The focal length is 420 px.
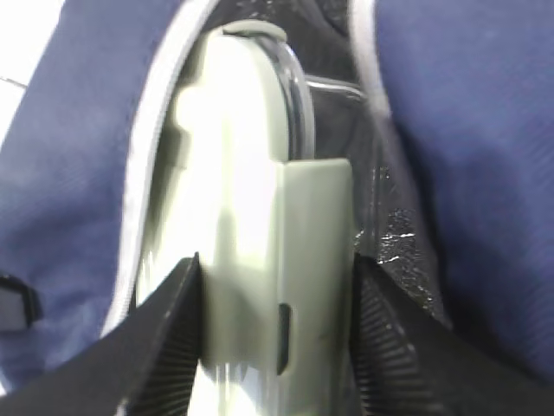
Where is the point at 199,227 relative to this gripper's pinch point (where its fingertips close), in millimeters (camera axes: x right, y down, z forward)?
(-19, -16, -12)

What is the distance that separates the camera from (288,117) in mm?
93

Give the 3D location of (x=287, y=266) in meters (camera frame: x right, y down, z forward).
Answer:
(0.002, 0.016, 0.092)

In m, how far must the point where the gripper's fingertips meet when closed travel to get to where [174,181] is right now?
0.04

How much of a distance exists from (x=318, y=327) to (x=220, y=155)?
0.04 meters

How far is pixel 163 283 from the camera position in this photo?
0.10m

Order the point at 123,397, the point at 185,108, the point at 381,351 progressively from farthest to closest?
the point at 185,108
the point at 381,351
the point at 123,397

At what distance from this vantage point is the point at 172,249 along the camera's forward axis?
0.14 metres

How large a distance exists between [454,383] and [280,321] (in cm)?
4.0

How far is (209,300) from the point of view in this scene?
10.6 cm

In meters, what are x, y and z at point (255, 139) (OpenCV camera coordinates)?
(-0.005, -0.012, 0.093)

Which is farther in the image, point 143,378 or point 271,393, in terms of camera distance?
point 271,393

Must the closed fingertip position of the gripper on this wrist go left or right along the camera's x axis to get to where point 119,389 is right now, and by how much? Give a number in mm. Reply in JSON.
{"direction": "left", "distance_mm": 22}

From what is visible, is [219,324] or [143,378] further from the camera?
[219,324]

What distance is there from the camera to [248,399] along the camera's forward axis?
0.10 metres

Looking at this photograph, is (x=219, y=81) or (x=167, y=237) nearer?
(x=219, y=81)

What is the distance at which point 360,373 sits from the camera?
0.10 metres

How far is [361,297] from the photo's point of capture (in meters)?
0.10

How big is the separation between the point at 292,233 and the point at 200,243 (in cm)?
2.9

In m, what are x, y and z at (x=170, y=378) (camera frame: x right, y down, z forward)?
(-0.020, 0.035, 0.081)

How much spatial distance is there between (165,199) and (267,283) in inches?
2.32

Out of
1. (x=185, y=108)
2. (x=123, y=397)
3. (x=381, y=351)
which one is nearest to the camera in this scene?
(x=123, y=397)

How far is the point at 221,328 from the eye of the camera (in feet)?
0.34

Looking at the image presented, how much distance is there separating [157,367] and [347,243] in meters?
0.05

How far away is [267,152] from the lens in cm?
9.1

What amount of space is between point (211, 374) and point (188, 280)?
28 mm
